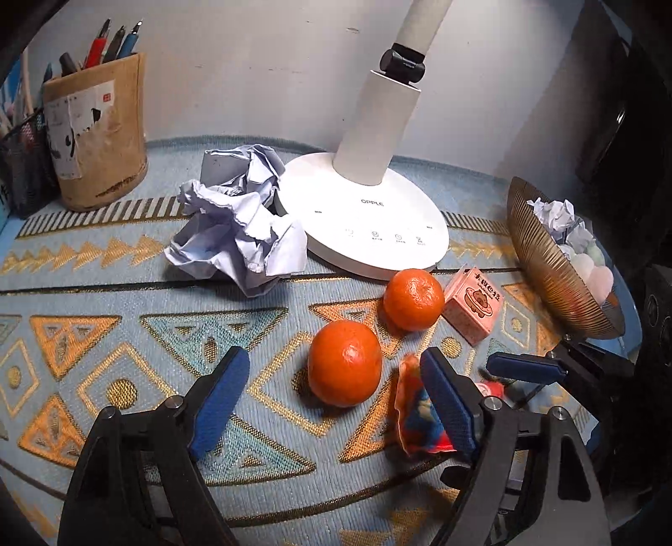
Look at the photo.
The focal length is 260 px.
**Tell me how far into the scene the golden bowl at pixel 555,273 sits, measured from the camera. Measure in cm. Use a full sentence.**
Looking through the camera, the golden bowl at pixel 555,273 is about 18.4 centimetres away.

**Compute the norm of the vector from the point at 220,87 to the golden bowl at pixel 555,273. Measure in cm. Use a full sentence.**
A string stretched from the point at 220,87 to the golden bowl at pixel 555,273 would measure 37.1 centimetres.

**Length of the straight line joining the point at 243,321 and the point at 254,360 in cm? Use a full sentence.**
A straight line from the point at 243,321 to the point at 254,360 would be 2.3 centimetres long.

